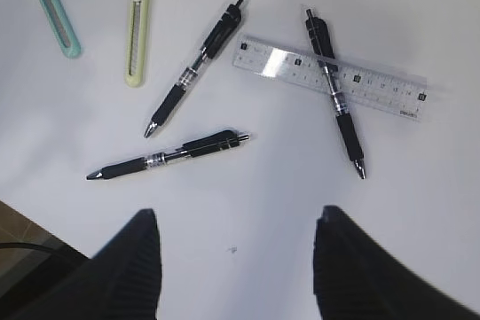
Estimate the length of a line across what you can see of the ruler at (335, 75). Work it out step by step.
Real size ≈ 16.0 cm
Opposite edges: (237, 47), (425, 101)
Size in the image = √((425 - 237)² + (101 - 47)²) = 196 px
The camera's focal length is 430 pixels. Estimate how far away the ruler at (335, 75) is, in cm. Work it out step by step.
Distance = focal length × real size / size in the image = 430 × 16.0 / 196 = 35.1 cm
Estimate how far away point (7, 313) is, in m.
0.681
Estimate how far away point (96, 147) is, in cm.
39.7
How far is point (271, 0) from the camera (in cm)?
37.9
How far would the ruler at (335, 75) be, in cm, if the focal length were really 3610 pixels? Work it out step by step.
Distance = focal length × real size / size in the image = 3610 × 16.0 / 196 = 294.7 cm
